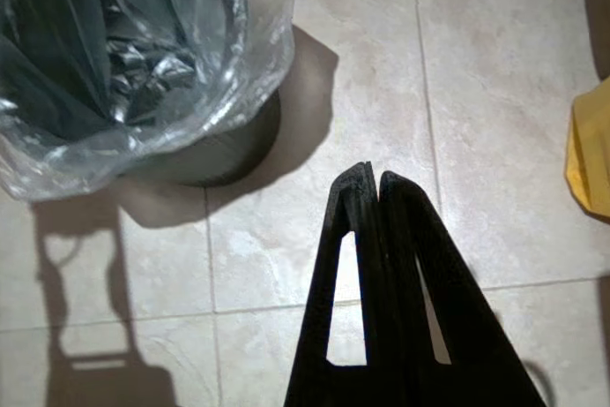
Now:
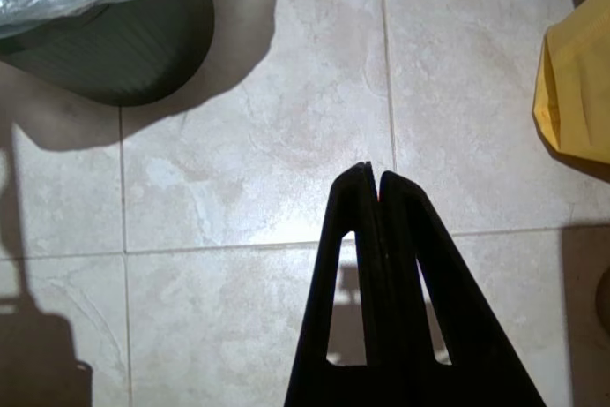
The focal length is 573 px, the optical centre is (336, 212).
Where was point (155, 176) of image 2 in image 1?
[237, 246]
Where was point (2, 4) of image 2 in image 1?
[134, 146]
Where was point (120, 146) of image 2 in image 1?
[206, 221]
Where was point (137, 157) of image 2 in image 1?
[221, 230]
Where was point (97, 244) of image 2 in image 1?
[191, 305]
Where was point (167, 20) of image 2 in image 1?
[246, 127]
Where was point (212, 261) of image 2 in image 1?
[287, 318]
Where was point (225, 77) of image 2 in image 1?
[292, 158]
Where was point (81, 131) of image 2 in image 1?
[174, 211]
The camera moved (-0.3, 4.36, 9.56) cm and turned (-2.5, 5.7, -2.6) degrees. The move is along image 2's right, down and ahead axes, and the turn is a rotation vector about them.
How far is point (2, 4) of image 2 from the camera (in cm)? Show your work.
In image 1: (134, 146)
Lens distortion: small
Corrected for the turn = (134, 146) rotated by (2.5, -5.7, 2.6) degrees = (70, 106)
Shift in y = 106 − 4 = 102 px
Pixels from centre = 106 − 212 = -106 px
Depth = (focal length × move down − pixels from centre × move ahead) ÷ shift = (573 × 4.36 − (-106) × 9.56) ÷ 102 = (2498.28 − (-1013.36)) ÷ 102 = 3511.64 ÷ 102 = 34.4 cm
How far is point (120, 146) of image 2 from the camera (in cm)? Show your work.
In image 1: (206, 221)
Lens distortion: small
Corrected for the turn = (206, 221) rotated by (2.5, -5.7, 2.6) degrees = (145, 188)
Shift in y = 188 − 146 = 42 px
Pixels from centre = 188 − 212 = -24 px
Depth = (focal length × move down − pixels from centre × move ahead) ÷ shift = (573 × 4.36 − (-24) × 9.56) ÷ 42 = (2498.28 − (-229.44)) ÷ 42 = 2727.72 ÷ 42 = 64.9 cm
